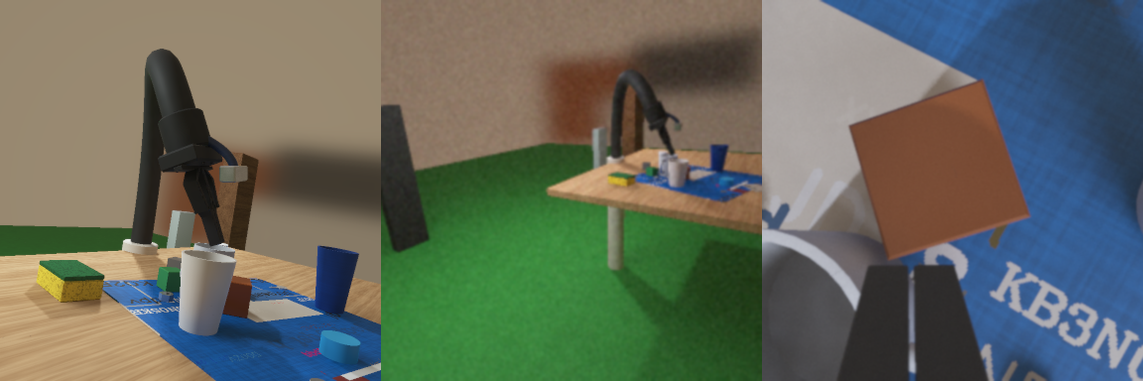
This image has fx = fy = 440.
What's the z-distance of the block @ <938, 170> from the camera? 14.1 cm
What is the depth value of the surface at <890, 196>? 14.1 cm
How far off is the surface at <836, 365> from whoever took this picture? 17.8 cm
